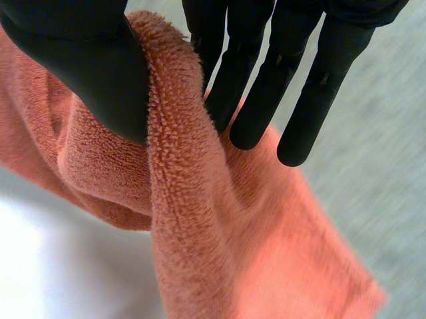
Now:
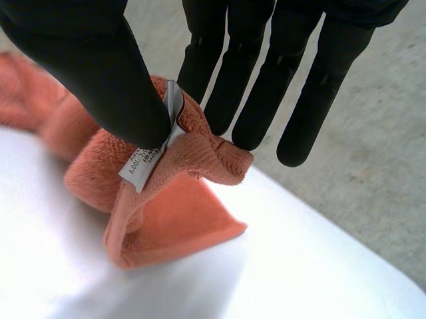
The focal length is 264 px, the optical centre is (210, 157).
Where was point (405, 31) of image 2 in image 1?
[425, 137]
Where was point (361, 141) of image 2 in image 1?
[387, 245]
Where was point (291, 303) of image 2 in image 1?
out of view
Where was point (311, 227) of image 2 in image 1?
out of view
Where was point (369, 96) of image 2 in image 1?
[393, 197]
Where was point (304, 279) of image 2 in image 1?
out of view
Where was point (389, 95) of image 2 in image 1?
[414, 198]
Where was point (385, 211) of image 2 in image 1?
out of view
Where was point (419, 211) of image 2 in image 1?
out of view
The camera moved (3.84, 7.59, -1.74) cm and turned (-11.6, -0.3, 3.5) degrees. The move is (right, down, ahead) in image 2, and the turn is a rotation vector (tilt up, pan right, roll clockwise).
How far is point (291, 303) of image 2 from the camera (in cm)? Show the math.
Same point in image 1: out of view, so can't triangulate
Estimated depth ≈ 28.7 cm
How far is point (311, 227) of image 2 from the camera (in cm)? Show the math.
Same point in image 1: out of view, so can't triangulate
Estimated depth ≈ 48.3 cm
